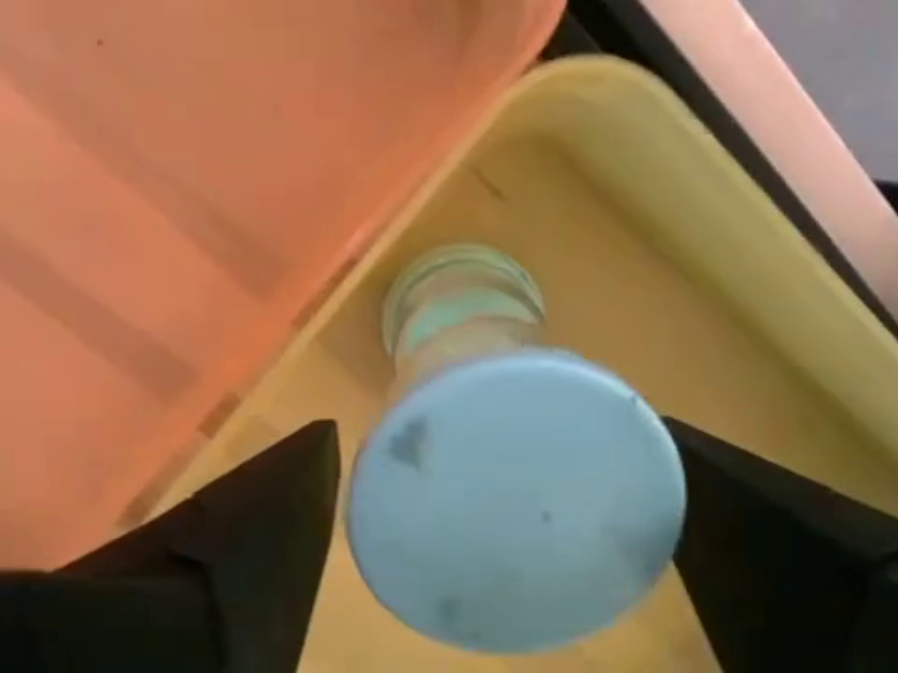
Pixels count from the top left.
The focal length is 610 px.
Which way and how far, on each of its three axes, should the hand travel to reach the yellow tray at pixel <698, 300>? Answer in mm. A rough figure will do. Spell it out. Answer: right sixty-two millimetres, then up four millimetres, then forward seventy-one millimetres
